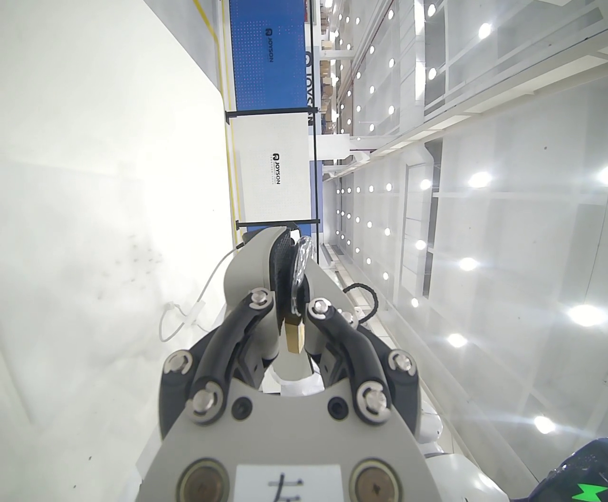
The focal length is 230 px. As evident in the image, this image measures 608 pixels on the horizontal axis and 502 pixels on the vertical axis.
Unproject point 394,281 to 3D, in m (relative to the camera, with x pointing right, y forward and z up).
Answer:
(2.543, 5.828, -0.767)

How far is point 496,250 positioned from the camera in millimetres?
3465

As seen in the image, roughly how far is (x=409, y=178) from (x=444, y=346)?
12.037ft

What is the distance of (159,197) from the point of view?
33.4 centimetres

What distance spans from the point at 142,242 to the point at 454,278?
5.087 meters

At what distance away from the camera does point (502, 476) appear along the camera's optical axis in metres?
3.273

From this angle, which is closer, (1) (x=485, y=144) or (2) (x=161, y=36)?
(2) (x=161, y=36)

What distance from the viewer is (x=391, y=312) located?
6049 mm

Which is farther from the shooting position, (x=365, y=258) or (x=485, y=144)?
(x=365, y=258)

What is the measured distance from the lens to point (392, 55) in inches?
184.90

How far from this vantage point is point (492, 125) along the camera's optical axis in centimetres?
332.2

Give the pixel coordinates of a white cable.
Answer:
[181, 318]

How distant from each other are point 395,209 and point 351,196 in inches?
64.72

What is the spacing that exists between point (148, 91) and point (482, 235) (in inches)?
186.29

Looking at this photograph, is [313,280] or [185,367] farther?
[313,280]

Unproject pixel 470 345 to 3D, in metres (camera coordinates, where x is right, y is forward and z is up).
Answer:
(3.186, 3.973, -1.719)

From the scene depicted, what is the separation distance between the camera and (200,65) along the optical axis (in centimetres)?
204.8

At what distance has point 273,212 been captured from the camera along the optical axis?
309.2cm
